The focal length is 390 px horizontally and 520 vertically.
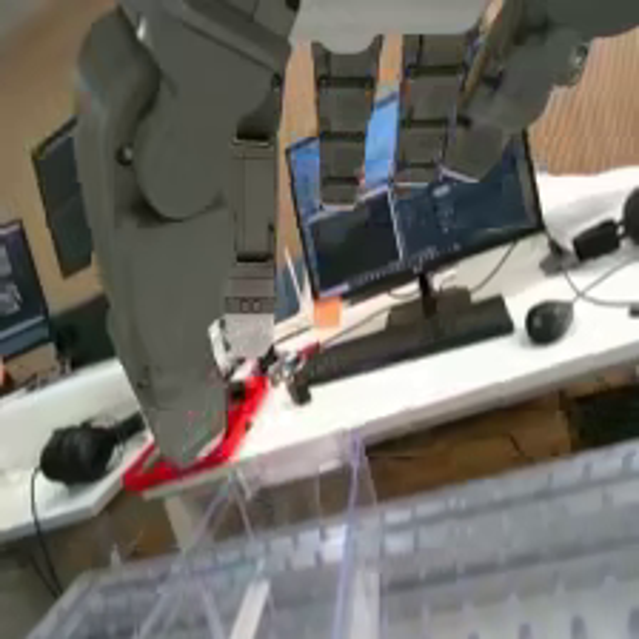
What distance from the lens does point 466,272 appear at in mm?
1108

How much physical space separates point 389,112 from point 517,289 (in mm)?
427

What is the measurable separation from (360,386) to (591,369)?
363 millimetres

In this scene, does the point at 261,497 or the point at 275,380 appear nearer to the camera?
the point at 261,497

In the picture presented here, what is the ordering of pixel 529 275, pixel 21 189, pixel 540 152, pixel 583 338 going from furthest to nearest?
pixel 21 189
pixel 540 152
pixel 529 275
pixel 583 338

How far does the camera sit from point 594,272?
2.545 feet

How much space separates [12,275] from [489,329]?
1481 mm

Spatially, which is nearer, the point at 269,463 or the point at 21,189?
the point at 269,463

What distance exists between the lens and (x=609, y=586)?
201 mm

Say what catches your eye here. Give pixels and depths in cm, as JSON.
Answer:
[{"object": "black-framed monitor", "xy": [469, 221], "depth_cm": 88.3}]

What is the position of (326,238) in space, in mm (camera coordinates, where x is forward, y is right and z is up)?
(998, 8, 154)

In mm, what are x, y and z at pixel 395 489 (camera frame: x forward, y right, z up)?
(1738, 318, -574)

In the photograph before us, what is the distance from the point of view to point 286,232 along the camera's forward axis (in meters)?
2.555

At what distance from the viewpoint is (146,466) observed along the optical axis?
705 mm

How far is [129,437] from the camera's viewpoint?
0.936 meters

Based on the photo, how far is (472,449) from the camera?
5.504 ft

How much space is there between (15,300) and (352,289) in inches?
45.63

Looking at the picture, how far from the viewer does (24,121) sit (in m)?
2.742
